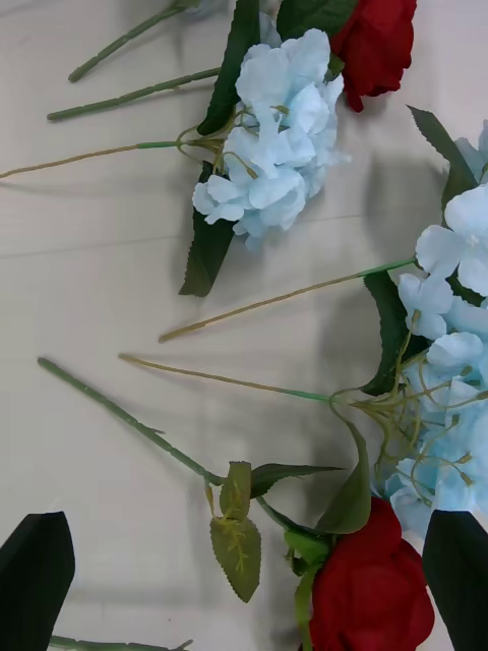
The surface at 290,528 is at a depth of 25.2 cm.
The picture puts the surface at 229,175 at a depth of 26.5 cm.
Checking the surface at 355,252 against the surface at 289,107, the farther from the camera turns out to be the surface at 355,252.
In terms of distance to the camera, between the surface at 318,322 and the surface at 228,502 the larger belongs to the surface at 318,322.
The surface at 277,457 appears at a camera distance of 29.9 cm.
